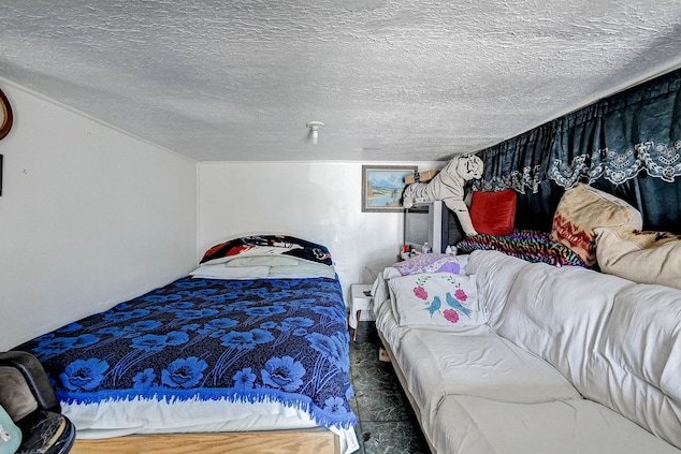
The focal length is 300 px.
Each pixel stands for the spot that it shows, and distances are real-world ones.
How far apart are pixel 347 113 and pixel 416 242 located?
1787 mm

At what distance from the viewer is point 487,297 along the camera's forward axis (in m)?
2.13

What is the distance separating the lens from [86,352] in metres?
1.33

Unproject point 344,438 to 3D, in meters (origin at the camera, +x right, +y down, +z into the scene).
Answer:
(0.02, 0.92, 1.29)

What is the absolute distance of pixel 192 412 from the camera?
1251 millimetres

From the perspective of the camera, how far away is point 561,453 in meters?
0.96

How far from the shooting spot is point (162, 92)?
1619mm

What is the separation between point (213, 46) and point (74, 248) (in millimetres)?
1590

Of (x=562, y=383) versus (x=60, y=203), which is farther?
(x=60, y=203)

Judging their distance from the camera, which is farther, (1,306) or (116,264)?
(116,264)

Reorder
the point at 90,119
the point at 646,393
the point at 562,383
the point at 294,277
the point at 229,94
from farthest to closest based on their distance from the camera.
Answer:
the point at 294,277
the point at 90,119
the point at 229,94
the point at 562,383
the point at 646,393

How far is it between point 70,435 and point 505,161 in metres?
3.08

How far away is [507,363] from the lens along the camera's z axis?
1.55m

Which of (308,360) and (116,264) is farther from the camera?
(116,264)

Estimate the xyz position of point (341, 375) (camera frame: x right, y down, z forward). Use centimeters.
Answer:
(0, 67, 134)

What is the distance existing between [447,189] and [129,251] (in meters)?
2.78

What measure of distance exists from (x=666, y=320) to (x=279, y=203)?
3288 mm

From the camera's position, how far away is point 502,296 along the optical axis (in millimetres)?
1988

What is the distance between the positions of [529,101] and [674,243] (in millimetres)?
1004

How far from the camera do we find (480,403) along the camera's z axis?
48.6 inches

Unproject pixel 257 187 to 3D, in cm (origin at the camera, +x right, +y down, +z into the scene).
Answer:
(-102, -49, 366)

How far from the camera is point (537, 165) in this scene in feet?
7.20

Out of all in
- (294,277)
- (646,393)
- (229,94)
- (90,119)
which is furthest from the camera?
(294,277)
